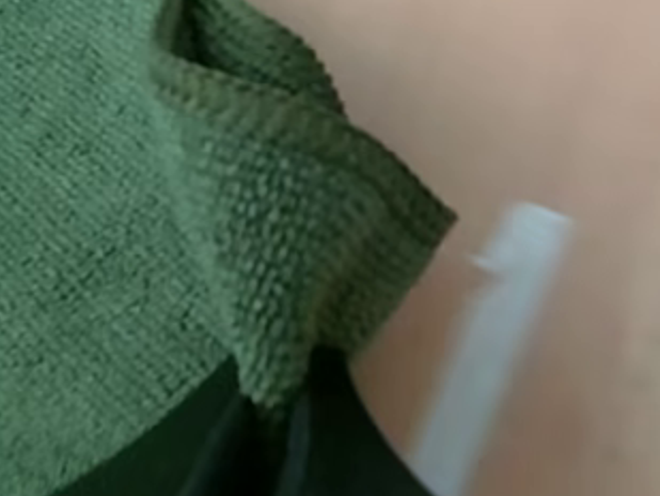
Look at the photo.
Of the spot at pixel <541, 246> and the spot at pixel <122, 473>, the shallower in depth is the spot at pixel <122, 473>.
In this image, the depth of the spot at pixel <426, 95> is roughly 7 in.
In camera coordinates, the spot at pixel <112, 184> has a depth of 7 in.
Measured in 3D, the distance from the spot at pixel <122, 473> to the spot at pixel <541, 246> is 4 in.
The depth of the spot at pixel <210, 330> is 6 in.
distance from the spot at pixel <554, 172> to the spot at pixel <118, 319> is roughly 4 in
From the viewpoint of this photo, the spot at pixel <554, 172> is 7 in away.
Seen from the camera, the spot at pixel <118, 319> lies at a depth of 7 in.
